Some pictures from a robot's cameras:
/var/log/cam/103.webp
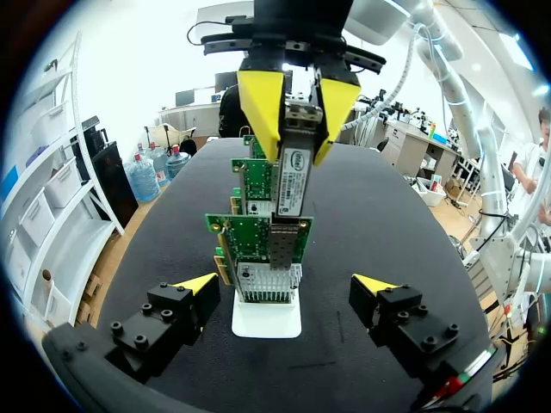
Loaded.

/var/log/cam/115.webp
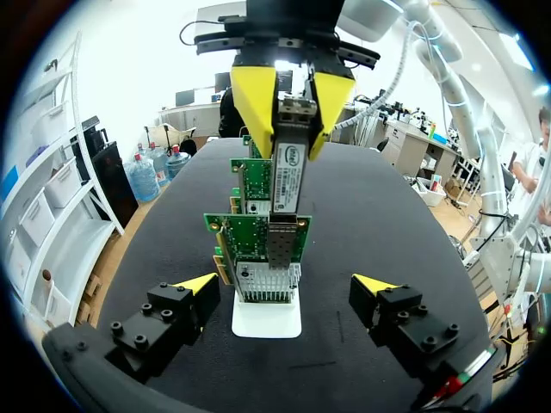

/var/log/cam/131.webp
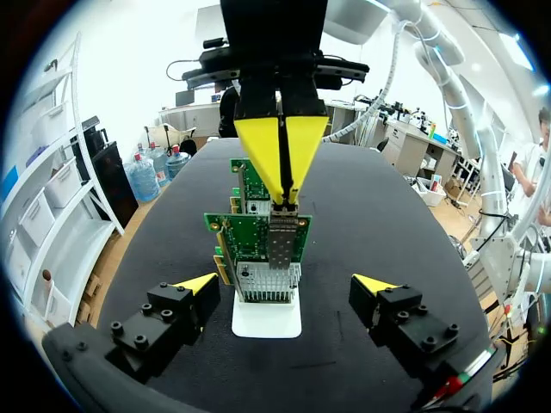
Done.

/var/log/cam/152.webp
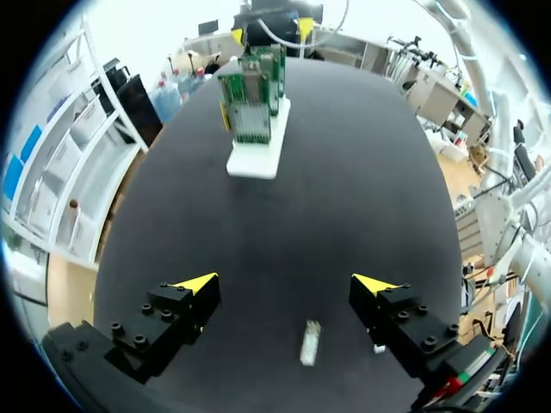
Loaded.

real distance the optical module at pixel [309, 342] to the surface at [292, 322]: 3.3 cm
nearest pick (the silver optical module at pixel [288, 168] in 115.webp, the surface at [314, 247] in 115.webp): the silver optical module at pixel [288, 168] in 115.webp
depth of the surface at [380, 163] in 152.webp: 29.7 cm
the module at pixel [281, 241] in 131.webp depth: 10.7 cm
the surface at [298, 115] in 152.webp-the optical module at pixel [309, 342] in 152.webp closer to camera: the optical module at pixel [309, 342] in 152.webp
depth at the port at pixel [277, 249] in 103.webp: 11.1 cm
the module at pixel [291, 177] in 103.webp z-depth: 8.8 cm
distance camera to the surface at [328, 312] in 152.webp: 19.1 cm
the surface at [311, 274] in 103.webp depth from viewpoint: 24.1 cm
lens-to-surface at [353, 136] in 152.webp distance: 32.6 cm
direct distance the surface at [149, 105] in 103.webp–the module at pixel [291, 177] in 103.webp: 284.0 cm
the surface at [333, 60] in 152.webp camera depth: 201.9 cm
